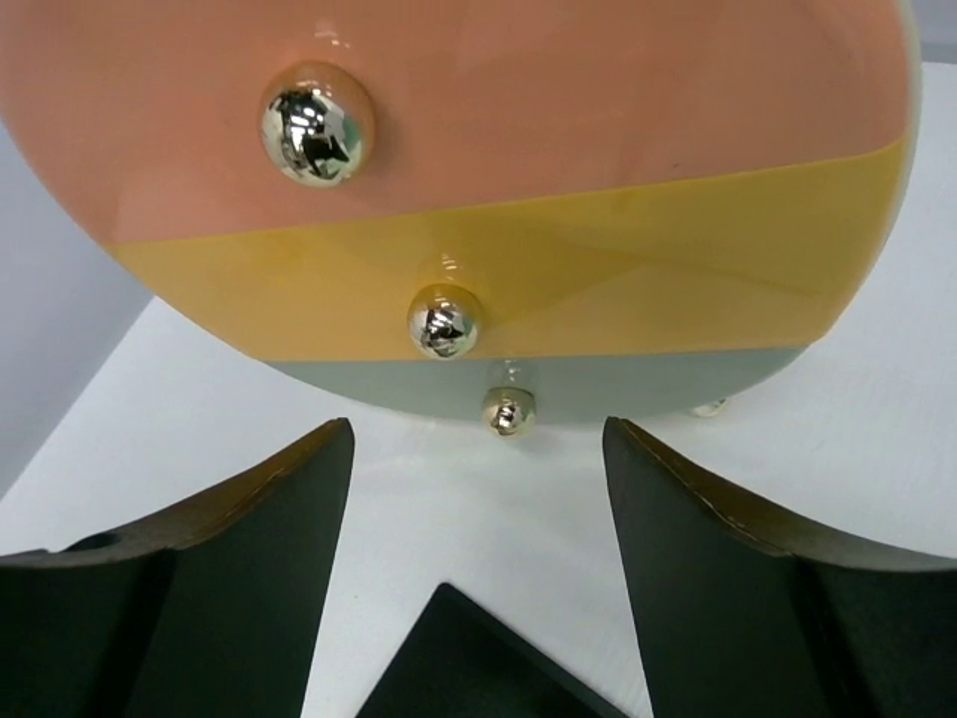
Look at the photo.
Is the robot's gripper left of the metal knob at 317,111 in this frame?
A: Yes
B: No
B
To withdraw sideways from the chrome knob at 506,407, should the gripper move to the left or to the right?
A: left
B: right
A
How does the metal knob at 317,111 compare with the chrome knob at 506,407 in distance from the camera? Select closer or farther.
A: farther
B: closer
B
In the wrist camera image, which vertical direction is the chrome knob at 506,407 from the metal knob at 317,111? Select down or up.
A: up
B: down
B
